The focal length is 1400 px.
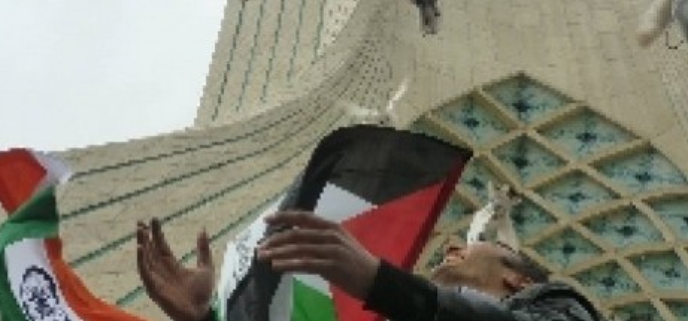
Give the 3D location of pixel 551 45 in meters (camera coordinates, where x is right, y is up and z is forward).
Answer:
(1.28, 0.71, 8.72)

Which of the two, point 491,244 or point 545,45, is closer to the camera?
point 491,244

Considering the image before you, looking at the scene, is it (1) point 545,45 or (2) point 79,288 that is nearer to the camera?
(2) point 79,288

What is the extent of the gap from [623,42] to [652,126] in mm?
1092

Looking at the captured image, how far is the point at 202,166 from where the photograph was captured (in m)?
6.10

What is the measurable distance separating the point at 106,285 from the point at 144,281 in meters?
3.28

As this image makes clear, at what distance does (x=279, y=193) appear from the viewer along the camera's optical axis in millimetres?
5904

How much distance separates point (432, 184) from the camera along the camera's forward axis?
240cm

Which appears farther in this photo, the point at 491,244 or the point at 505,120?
the point at 505,120

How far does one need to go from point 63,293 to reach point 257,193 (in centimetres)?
304

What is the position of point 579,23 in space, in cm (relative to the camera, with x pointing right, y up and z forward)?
(151, 88, 902)

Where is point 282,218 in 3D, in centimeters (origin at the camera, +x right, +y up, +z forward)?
(-6, -6, 134)

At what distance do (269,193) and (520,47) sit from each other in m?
3.26

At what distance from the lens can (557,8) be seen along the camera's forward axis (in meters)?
9.23

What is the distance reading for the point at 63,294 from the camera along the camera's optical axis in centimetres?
286

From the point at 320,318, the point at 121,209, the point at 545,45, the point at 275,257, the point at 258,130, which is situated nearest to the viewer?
the point at 275,257

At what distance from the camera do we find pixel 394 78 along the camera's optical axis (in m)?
7.94

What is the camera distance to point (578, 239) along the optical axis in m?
7.27

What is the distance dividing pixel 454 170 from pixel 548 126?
5.44m

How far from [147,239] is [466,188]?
5817 mm

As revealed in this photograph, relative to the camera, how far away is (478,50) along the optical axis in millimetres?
8562

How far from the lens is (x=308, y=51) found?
11.8m

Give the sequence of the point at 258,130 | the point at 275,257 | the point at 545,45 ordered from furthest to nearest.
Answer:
the point at 545,45 > the point at 258,130 > the point at 275,257
